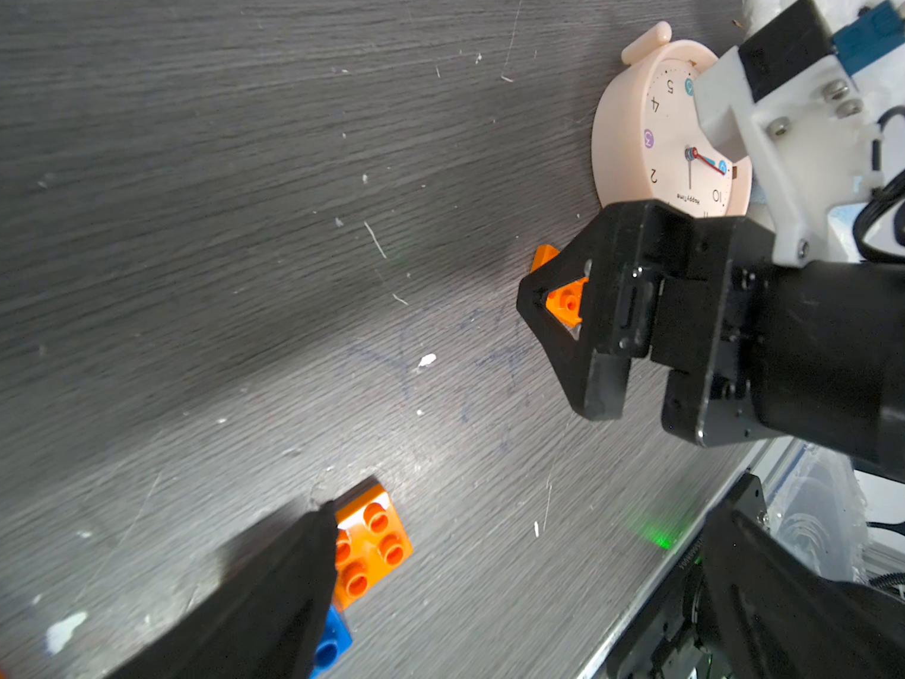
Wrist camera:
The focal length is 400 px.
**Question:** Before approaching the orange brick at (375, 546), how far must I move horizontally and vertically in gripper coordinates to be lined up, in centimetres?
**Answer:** left 5.7 and down 6.8

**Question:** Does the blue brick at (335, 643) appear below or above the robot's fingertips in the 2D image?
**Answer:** below

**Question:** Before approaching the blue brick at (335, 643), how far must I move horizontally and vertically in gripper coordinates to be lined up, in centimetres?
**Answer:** left 6.1 and down 6.9

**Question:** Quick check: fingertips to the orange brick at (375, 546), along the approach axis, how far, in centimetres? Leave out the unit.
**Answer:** 4.4

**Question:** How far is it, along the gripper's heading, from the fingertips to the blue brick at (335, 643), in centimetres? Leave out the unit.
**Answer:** 1.1

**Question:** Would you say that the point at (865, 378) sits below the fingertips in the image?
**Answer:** no

